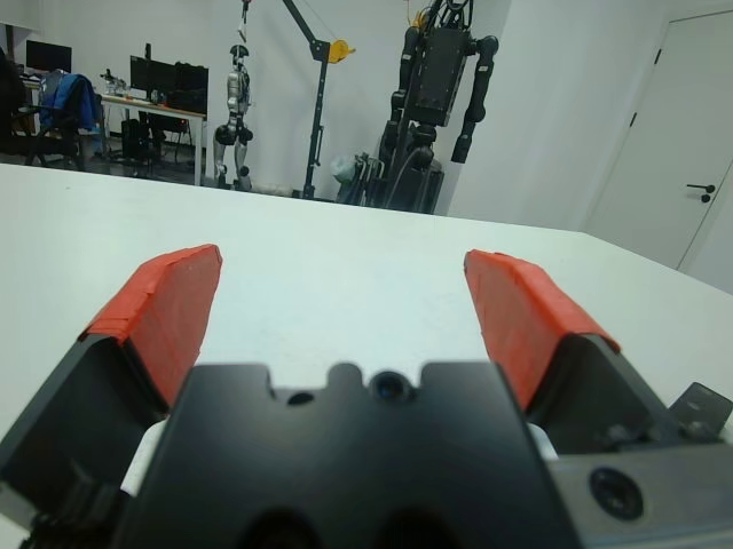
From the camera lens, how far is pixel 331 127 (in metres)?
2.066

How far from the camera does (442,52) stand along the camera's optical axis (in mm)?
1095

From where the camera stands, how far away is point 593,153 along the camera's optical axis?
6.608 ft

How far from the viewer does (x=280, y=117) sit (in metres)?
1.933

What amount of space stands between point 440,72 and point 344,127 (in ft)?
3.389

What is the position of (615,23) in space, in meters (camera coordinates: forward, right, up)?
(1.747, 1.419, 1.400)

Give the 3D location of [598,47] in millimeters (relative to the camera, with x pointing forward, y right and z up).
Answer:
(1792, 1345, 1289)

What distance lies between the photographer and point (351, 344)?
0.822 feet

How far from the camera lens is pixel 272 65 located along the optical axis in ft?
6.006

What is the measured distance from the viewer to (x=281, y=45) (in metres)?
1.795

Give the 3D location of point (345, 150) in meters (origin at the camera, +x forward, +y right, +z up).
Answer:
(2.129, -0.005, 0.857)

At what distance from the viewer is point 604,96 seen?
6.196 ft

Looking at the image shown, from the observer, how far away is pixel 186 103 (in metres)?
2.365

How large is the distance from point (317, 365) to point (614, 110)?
2.523 m
